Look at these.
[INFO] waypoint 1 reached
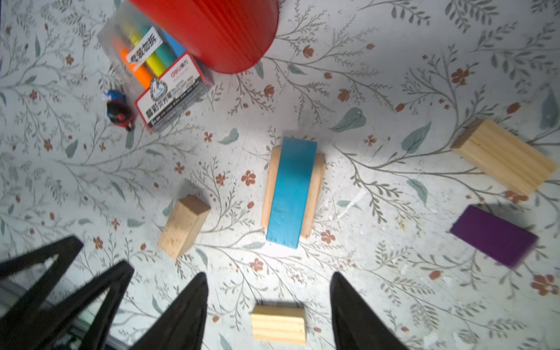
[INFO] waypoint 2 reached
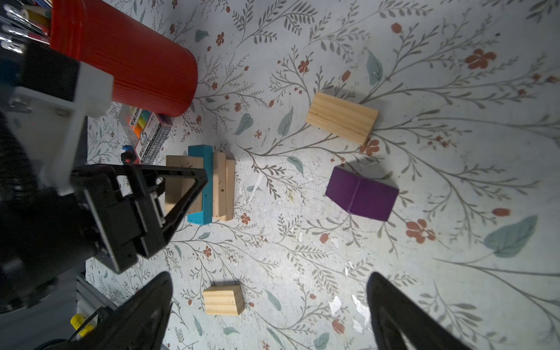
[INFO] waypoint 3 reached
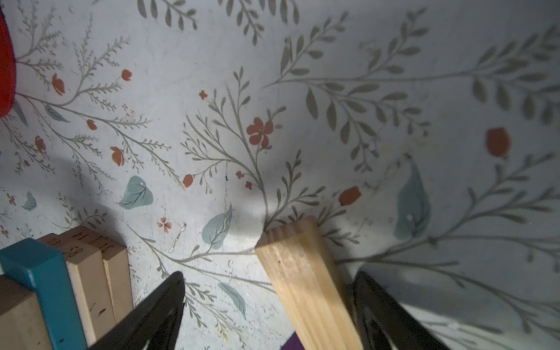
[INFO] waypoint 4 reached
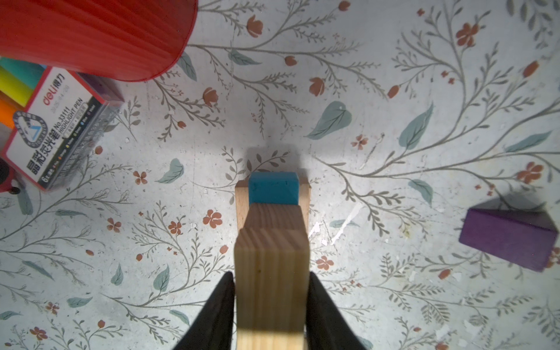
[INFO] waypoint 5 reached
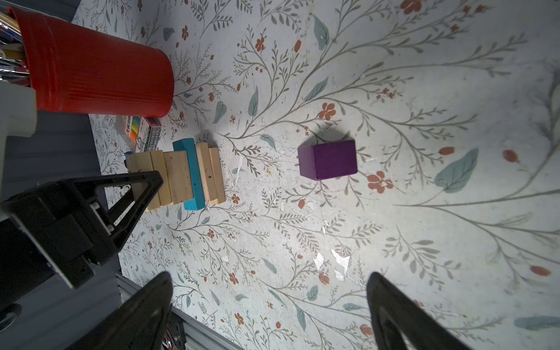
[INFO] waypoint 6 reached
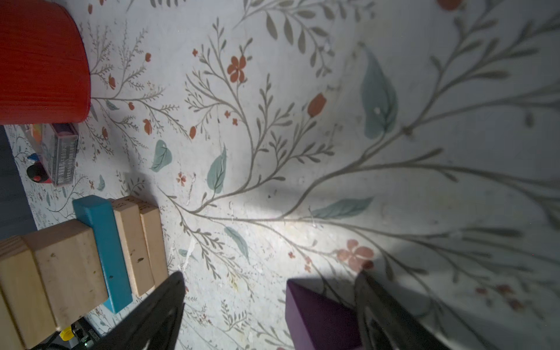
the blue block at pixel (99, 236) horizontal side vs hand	left
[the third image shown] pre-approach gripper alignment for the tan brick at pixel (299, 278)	0.014m to the right, 0.008m up
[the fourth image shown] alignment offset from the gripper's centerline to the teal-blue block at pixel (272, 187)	0.003m to the right, 0.029m up
